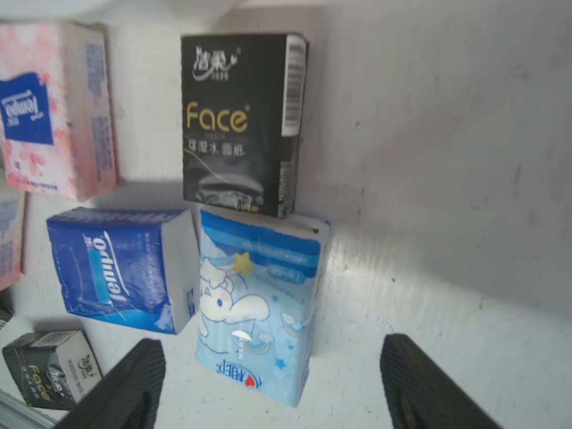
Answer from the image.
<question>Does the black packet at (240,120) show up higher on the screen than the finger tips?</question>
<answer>Yes.</answer>
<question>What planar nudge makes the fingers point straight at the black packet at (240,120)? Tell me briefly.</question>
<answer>Move the gripper 8 millimetres left and 57 millimetres up.</answer>
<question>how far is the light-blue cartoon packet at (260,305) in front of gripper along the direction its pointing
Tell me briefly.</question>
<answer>Still 25 millimetres.</answer>
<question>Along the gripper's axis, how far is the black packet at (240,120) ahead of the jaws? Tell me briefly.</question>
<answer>Roughly 45 millimetres.</answer>
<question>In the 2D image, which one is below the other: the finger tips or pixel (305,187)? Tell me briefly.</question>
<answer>In the 2D image, the finger tips are below pixel (305,187).</answer>
